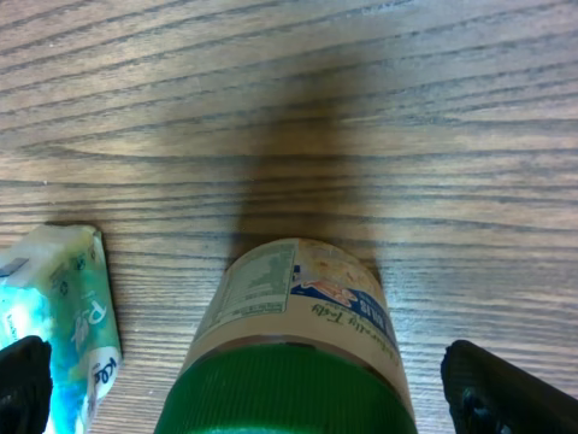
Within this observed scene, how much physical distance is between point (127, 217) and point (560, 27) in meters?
0.157

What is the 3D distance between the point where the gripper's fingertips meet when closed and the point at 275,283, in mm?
26

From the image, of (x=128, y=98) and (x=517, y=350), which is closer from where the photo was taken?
(x=128, y=98)

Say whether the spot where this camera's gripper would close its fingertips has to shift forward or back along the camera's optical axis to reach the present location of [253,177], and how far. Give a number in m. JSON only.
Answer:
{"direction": "forward", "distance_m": 0.047}

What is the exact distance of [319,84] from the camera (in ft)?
0.420

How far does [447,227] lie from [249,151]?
0.075 meters

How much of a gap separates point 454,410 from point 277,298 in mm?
49

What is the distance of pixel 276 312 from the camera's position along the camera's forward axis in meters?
0.102

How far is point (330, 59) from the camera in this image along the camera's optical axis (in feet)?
0.410

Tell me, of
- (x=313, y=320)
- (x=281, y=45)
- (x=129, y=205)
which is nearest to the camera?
(x=313, y=320)

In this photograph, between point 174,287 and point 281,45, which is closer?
point 281,45

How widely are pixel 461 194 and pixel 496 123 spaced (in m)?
0.025

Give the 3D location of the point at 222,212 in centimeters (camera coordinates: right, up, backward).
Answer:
(-2.6, 0.2, -14.8)

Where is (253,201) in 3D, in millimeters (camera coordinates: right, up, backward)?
(-13, 6, -145)

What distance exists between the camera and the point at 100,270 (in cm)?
15.3

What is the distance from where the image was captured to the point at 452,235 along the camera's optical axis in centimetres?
14.4

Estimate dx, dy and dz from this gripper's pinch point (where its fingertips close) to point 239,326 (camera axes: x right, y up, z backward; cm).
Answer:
(-0.5, 0.6, -0.5)

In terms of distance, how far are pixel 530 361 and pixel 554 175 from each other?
3.00 inches

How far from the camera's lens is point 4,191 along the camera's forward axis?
0.499ft

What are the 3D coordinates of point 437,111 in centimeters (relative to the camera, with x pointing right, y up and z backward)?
(4.7, 3.4, -12.9)

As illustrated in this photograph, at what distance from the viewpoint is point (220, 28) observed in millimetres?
124

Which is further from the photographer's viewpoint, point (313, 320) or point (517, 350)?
point (517, 350)

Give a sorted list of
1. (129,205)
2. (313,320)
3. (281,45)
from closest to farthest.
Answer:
(313,320)
(281,45)
(129,205)

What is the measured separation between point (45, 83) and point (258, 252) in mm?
99

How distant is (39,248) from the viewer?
0.427 feet

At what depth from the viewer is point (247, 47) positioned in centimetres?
12.5

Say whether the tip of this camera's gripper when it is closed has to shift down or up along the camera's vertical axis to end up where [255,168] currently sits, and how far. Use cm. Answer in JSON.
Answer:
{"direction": "up", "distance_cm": 5.2}
